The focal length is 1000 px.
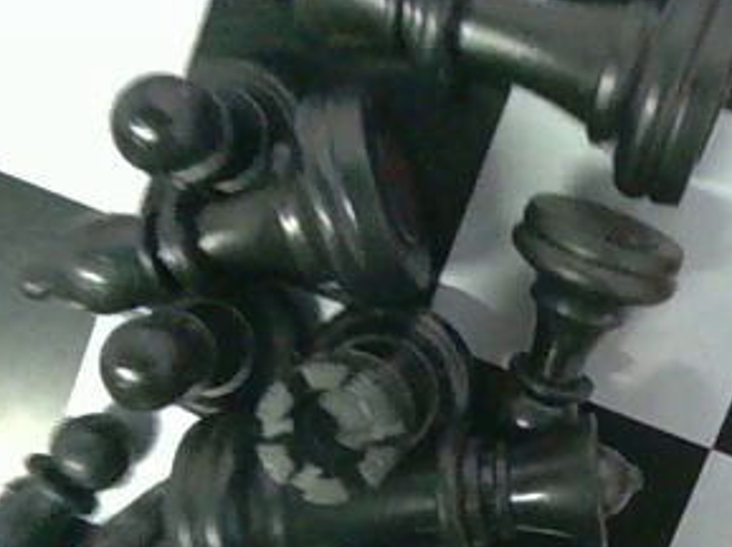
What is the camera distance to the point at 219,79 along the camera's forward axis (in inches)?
3.89

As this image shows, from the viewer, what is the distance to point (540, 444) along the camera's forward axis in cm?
8.8

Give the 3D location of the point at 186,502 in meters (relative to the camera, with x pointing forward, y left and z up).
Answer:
(0.090, 0.016, -0.020)

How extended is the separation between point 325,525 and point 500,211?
0.035 metres

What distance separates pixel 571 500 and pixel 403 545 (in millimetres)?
18

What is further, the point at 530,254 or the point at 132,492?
the point at 132,492

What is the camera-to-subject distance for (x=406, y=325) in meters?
0.093

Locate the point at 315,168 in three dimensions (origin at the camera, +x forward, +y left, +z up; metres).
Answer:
(0.084, 0.004, 0.008)

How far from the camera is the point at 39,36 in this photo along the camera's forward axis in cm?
10.8

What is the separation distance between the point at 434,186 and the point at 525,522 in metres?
0.034

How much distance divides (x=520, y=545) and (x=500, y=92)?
0.046 m

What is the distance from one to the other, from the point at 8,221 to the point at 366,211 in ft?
0.148

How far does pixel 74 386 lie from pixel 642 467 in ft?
0.195

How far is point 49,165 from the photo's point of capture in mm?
109

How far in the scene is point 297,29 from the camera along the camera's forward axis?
0.102 meters

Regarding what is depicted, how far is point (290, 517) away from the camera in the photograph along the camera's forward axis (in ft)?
0.294

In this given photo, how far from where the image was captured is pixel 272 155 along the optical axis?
0.301ft

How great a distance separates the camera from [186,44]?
105mm

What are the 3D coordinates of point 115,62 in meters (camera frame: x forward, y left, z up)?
(0.107, 0.025, 0.021)

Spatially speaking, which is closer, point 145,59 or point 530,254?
point 530,254
